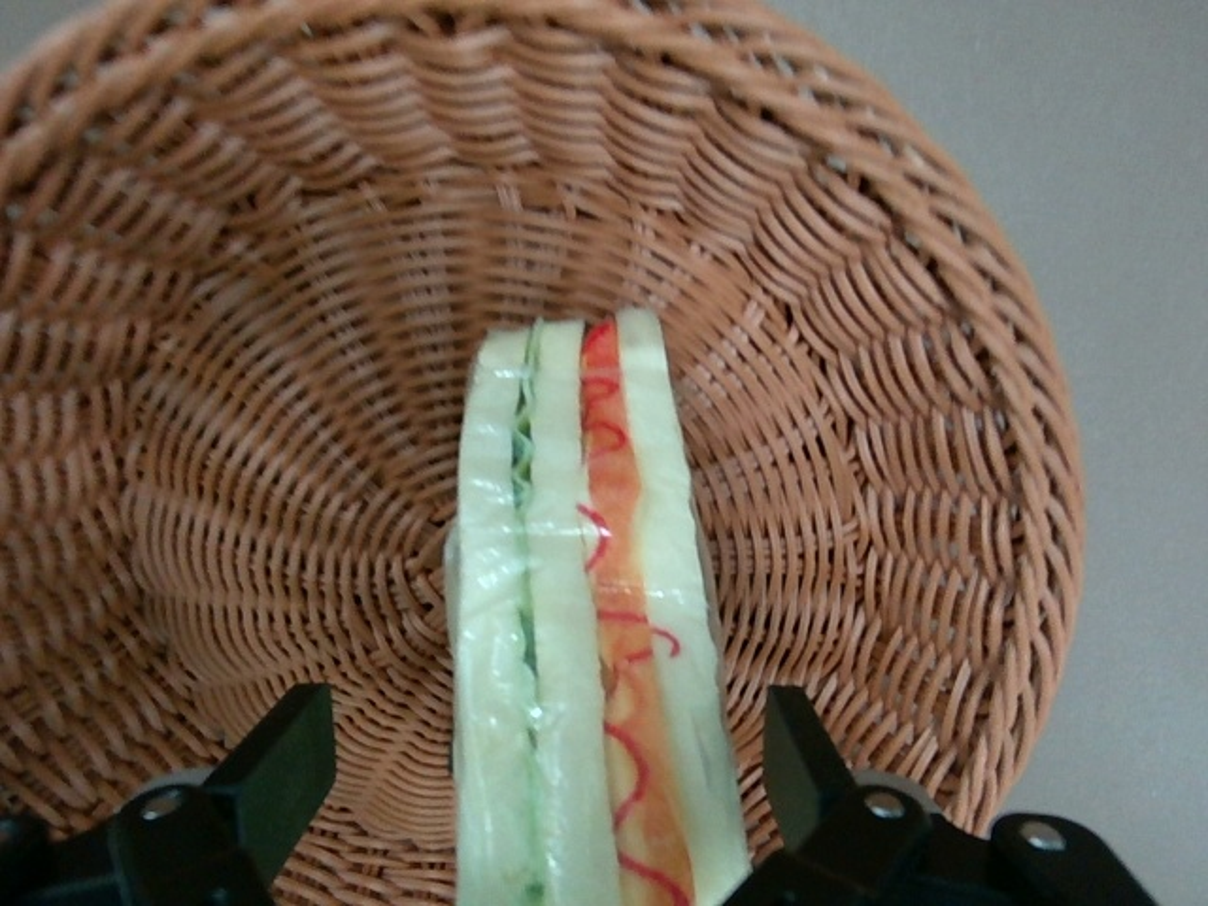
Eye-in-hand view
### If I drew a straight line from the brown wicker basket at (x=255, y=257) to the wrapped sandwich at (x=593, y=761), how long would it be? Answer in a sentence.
I get 6.1in.

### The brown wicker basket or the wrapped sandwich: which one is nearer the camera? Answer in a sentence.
The wrapped sandwich is nearer the lens.

